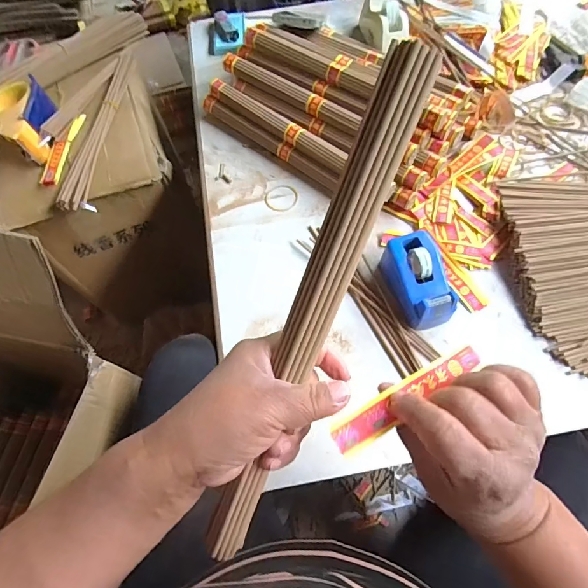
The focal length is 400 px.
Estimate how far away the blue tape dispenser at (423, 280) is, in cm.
45.1
